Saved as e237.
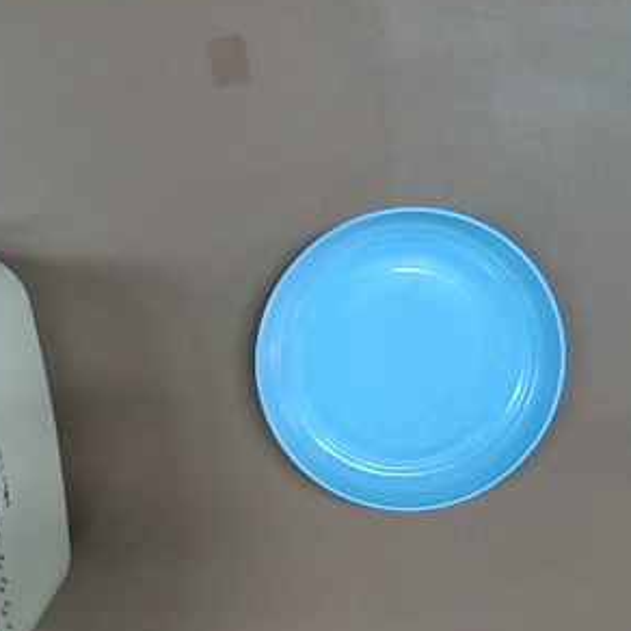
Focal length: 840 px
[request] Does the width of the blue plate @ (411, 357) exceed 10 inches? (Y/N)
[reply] N.
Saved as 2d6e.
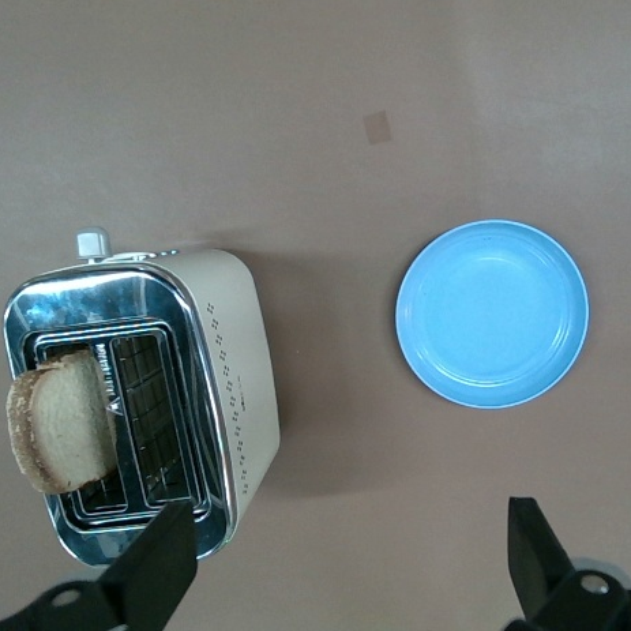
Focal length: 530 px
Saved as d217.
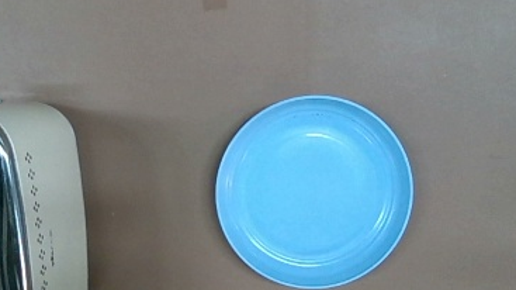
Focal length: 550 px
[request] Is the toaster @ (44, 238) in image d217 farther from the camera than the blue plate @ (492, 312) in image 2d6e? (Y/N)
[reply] N.
